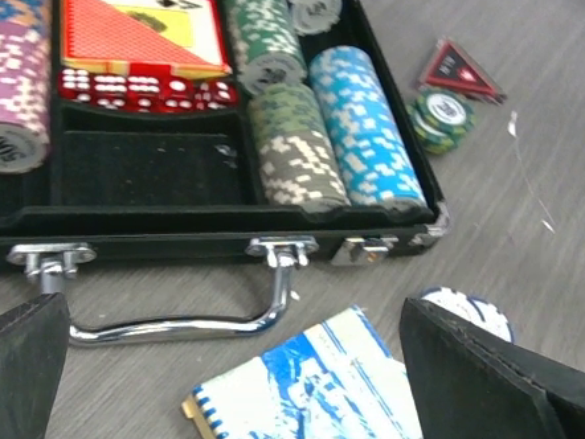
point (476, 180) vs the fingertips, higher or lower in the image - higher
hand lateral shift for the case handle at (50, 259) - left: 7.7 centimeters
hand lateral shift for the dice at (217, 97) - left: 1.1 centimeters
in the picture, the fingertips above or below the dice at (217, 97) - below
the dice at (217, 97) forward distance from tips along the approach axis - 18.5 centimeters
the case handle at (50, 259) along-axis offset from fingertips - 6.6 centimeters
